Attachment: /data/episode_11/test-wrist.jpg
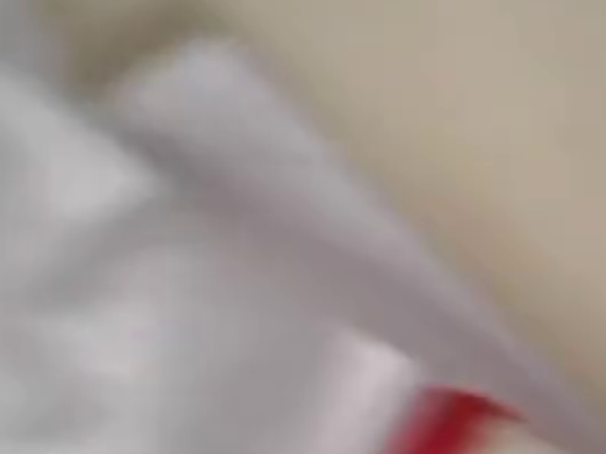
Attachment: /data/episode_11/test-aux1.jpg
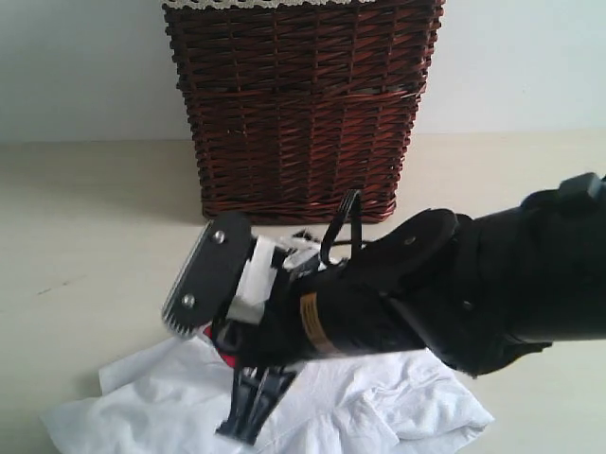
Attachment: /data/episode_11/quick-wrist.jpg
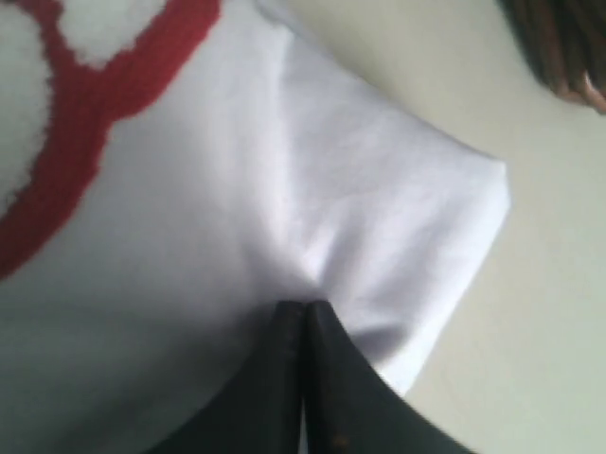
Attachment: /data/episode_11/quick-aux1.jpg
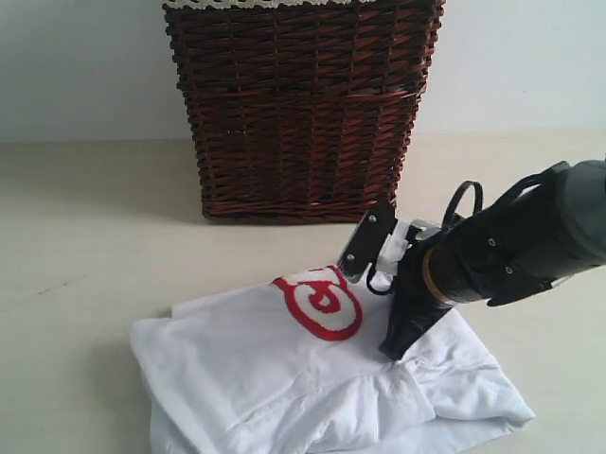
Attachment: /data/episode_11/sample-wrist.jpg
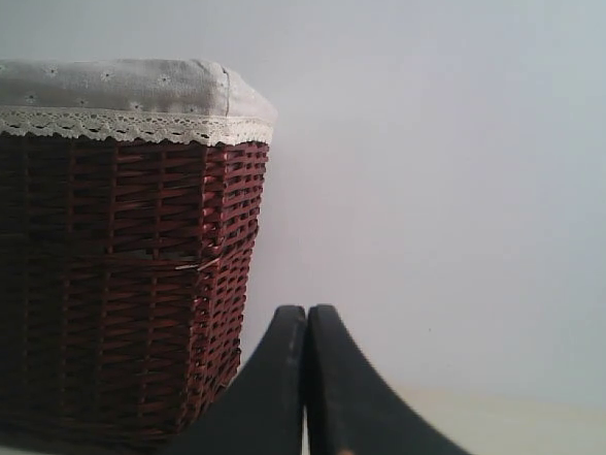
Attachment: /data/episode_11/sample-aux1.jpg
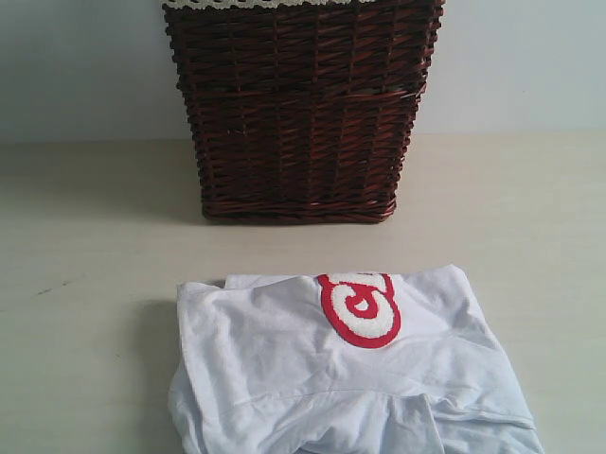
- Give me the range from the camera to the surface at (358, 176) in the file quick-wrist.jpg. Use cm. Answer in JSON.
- {"answer_cm": 12.6}
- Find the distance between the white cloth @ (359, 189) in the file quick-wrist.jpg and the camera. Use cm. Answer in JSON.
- {"answer_cm": 12.6}
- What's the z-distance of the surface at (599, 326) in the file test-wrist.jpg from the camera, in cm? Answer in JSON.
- {"answer_cm": 25.2}
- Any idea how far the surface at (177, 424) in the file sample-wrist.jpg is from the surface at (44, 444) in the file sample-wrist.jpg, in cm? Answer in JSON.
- {"answer_cm": 13.7}
